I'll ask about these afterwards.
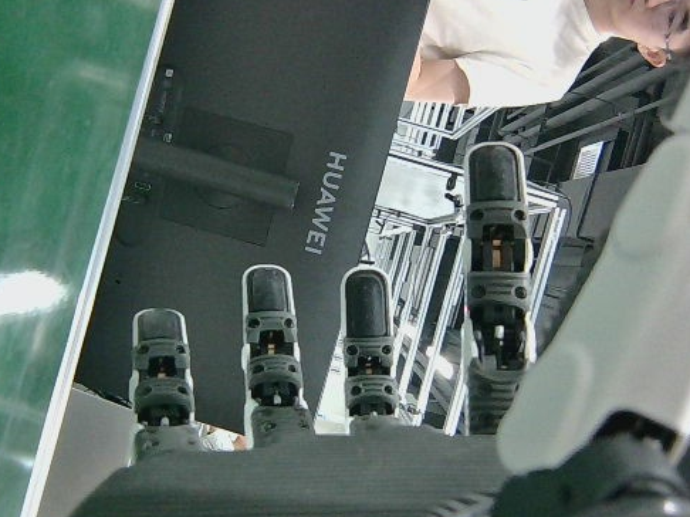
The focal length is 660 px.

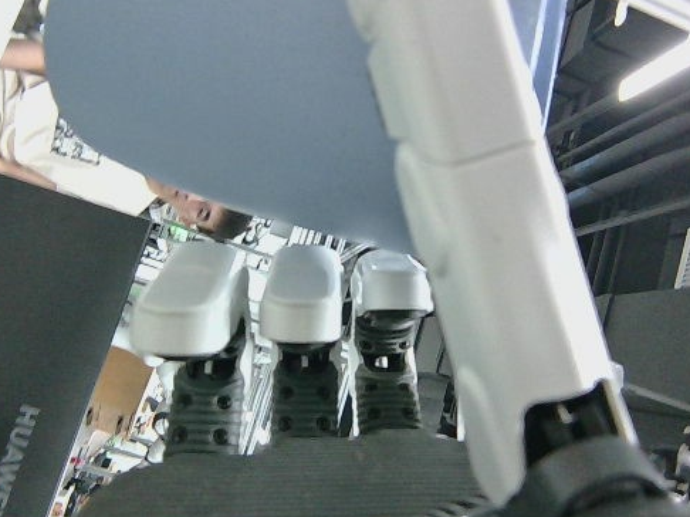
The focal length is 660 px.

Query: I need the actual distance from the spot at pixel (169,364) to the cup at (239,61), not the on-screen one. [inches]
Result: Approximately 3.8 inches.
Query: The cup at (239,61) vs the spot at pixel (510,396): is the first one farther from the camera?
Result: Yes.
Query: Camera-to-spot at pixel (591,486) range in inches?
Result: Approximately 2.9 inches.
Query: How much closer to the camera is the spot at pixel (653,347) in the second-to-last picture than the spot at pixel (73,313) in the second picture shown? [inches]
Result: 23.5 inches.
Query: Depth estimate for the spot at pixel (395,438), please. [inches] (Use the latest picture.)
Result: Approximately 4.7 inches.
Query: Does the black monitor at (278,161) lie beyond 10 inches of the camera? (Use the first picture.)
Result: Yes.
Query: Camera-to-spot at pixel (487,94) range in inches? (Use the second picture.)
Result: Approximately 3.2 inches.
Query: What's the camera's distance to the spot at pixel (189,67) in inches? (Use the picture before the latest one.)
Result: Approximately 27.8 inches.
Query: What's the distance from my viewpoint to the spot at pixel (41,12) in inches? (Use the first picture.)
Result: Approximately 6.0 inches.
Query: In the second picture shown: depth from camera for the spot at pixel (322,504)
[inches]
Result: Approximately 3.7 inches.
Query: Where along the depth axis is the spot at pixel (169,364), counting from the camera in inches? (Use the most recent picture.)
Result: Approximately 7.3 inches.
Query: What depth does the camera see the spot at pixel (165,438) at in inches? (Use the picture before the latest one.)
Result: Approximately 7.7 inches.
